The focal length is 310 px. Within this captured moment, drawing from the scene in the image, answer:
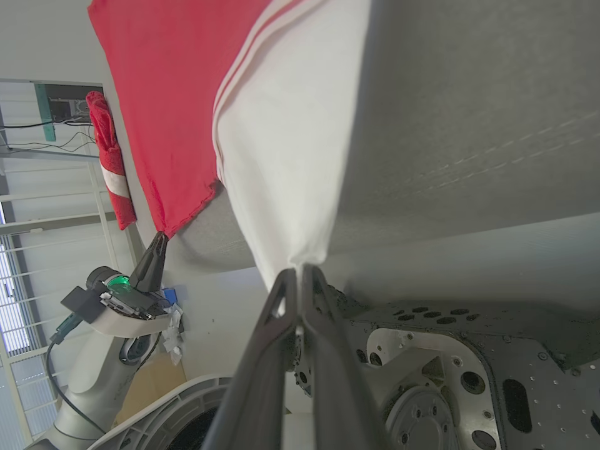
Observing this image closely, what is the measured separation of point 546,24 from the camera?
7.8 cm

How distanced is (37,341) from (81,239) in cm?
79.5

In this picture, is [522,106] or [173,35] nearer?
[522,106]

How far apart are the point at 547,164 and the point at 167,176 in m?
0.340

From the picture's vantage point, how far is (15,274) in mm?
2069

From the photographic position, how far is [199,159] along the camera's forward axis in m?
0.267

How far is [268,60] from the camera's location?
0.500 ft

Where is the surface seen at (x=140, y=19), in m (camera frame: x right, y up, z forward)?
(-0.152, 0.196, 0.301)

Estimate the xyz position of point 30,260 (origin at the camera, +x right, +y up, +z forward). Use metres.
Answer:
(-1.944, -0.256, 2.138)

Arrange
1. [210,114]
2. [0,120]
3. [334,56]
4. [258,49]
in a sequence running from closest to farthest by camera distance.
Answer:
[334,56], [258,49], [210,114], [0,120]

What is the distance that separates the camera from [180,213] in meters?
0.349

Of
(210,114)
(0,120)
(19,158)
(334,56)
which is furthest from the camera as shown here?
(19,158)

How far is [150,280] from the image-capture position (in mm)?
401

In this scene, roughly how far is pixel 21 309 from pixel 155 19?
8.835 feet

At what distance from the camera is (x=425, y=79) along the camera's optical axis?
0.106 m

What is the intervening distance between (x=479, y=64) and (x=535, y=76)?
16 mm

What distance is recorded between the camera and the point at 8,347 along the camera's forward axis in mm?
1987

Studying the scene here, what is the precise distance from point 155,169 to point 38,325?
2593mm

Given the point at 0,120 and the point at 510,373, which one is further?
the point at 0,120

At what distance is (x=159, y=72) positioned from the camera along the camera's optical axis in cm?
29.1

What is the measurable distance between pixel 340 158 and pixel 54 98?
180.3 centimetres

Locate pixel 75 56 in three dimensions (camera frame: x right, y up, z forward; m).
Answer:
(-0.690, 0.519, 0.956)

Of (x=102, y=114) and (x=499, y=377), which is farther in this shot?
(x=102, y=114)
